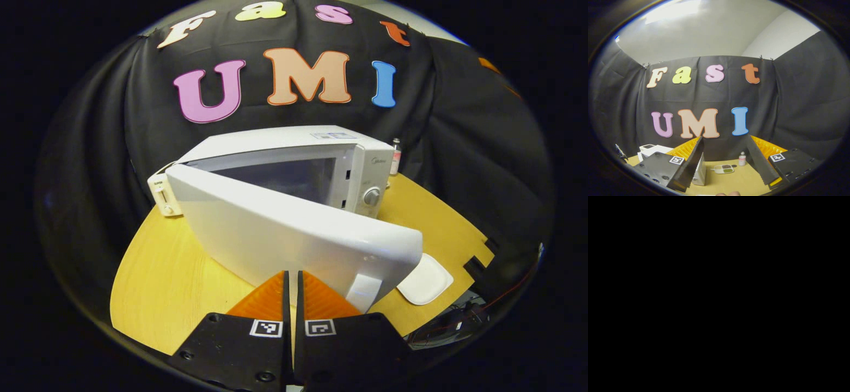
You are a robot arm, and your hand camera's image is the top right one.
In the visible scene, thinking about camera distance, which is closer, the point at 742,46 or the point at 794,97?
the point at 794,97

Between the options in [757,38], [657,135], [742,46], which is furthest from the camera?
[742,46]

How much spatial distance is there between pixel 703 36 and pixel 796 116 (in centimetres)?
219.8

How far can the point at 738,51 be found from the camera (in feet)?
6.448

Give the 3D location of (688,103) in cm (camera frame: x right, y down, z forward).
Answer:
(-29.2, 5.4, 80.2)

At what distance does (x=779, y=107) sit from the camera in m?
0.775

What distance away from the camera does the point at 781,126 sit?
68.2 cm

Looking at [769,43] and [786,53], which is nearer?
[786,53]

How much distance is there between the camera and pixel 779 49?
78.8 cm

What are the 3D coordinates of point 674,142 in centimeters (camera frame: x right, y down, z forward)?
(-45.8, 50.6, 69.7)

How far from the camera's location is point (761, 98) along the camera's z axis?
833 mm

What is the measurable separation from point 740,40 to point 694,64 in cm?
145.6

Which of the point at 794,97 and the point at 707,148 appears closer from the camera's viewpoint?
the point at 794,97

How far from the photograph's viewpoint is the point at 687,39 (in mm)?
1448

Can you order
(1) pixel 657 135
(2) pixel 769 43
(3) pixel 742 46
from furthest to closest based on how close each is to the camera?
(3) pixel 742 46, (2) pixel 769 43, (1) pixel 657 135

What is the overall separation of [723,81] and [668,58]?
2.163m

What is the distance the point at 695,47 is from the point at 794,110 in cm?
235.5

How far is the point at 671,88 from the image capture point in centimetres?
82.9

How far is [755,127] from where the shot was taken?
777mm

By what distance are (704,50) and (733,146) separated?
234.9 cm

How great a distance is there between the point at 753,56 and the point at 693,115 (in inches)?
64.05

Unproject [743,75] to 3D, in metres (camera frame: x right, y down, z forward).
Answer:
(0.260, -0.280, 0.886)

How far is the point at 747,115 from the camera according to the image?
31.92 inches
